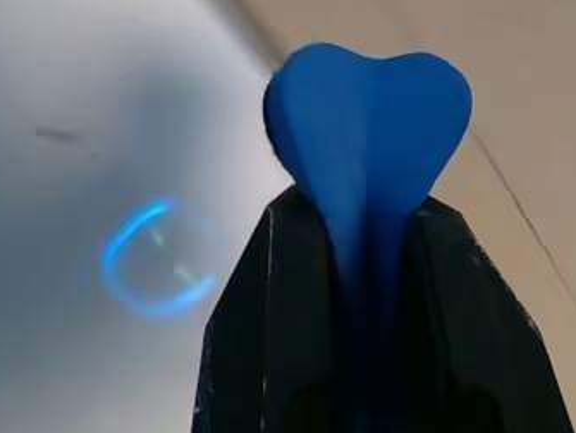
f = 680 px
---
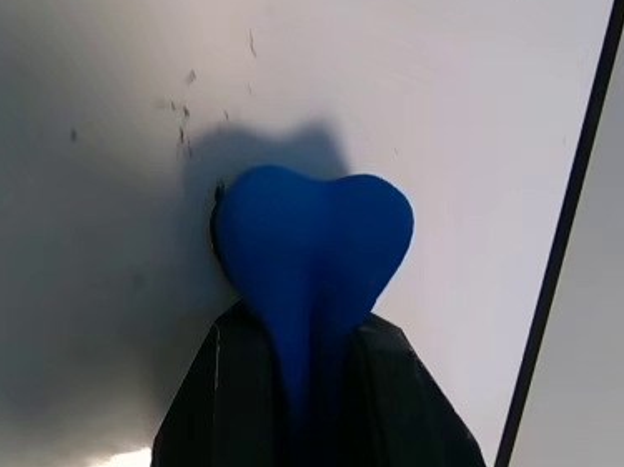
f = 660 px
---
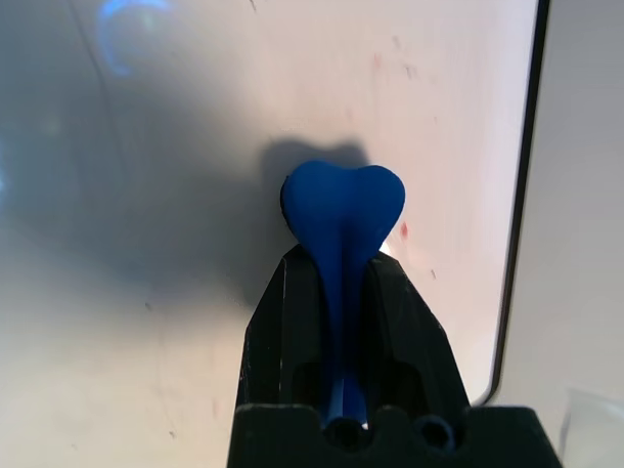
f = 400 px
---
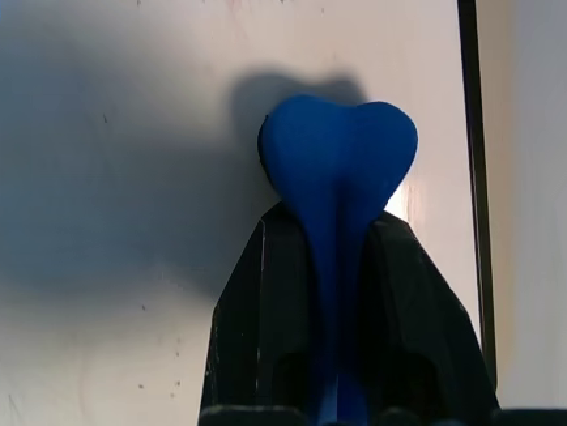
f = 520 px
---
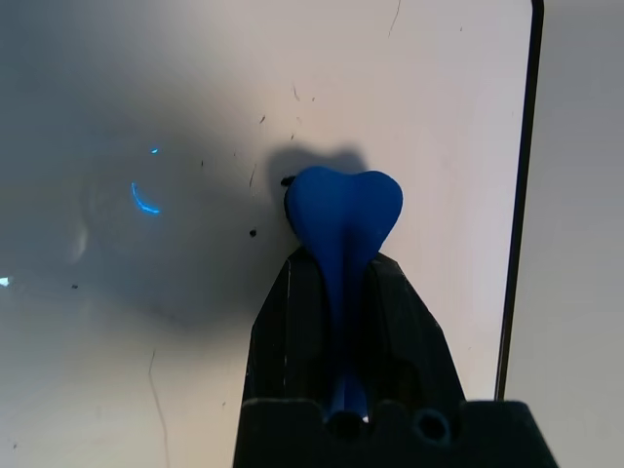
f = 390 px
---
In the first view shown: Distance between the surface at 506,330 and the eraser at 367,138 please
About 3.8cm.

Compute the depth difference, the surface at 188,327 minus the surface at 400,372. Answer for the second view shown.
3.7cm more distance.

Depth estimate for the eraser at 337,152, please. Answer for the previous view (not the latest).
11.4cm, roughly.

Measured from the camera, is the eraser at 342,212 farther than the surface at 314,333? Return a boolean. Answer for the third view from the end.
True

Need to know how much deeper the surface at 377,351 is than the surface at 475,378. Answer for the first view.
Depth difference is 2.0cm.

